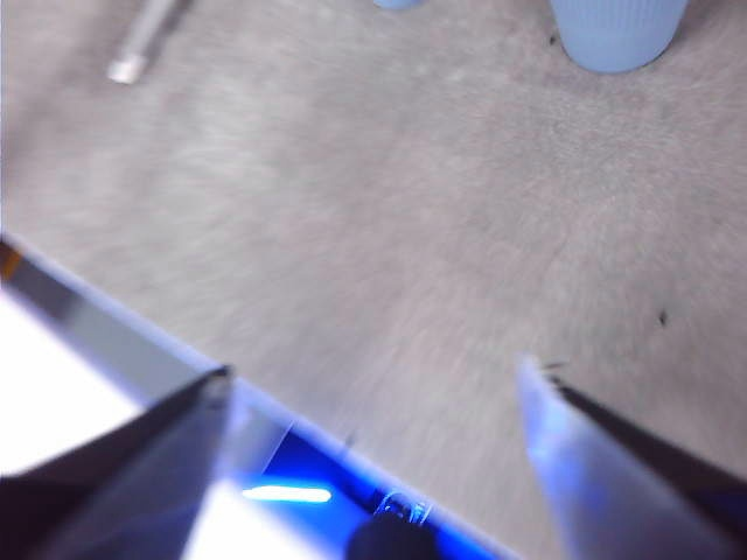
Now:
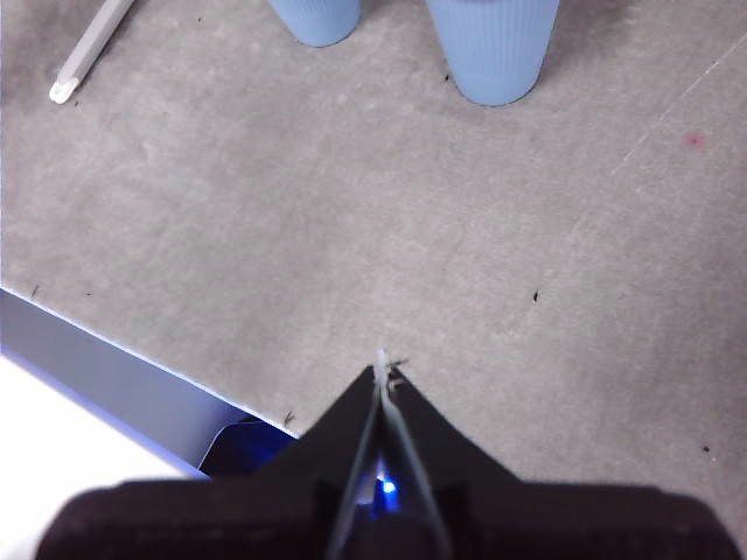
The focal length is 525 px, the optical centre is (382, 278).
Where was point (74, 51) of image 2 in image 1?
[138, 27]
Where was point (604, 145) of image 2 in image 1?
out of view
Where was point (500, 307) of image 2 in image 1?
[613, 329]
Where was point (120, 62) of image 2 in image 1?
[184, 37]
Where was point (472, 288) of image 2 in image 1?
[577, 304]
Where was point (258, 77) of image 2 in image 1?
[328, 48]
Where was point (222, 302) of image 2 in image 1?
[280, 305]
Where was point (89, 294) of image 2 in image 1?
[147, 288]
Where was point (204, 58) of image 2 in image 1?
[271, 29]
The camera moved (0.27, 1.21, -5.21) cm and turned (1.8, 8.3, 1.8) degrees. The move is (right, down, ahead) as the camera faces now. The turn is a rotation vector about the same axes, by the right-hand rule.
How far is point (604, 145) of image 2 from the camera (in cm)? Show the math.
In image 1: out of view, so can't triangulate
Depth: about 32.3 cm
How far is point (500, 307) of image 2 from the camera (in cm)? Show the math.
In image 1: (613, 329)
Lens distortion: small
Corrected for the turn = (613, 329) rotated by (-1.8, -8.3, -1.8) degrees = (529, 337)
Shift in y = 337 - 307 = 30 px
Pixels from centre = 337 - 278 = 59 px
Depth = (focal length * move down - pixels from centre * move ahead) / shift = (525 * 1.21 - 59 * (-5.21)) / 30 = (635.25 - (-307.39)) / 30 = 942.64 / 30 = 31.4 cm
